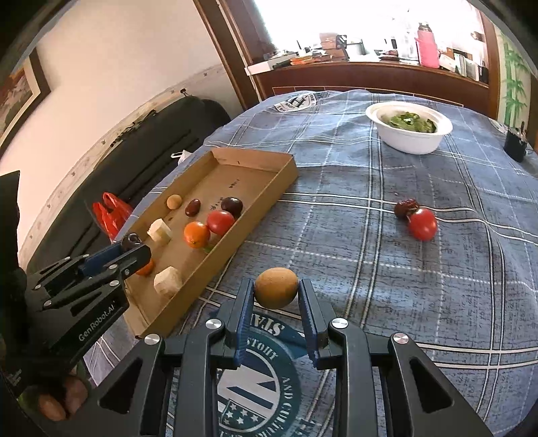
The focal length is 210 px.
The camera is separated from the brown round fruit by 4.4 inches.
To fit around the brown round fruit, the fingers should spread 1.0 inches.
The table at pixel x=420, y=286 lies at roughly 5.9 inches from the camera.
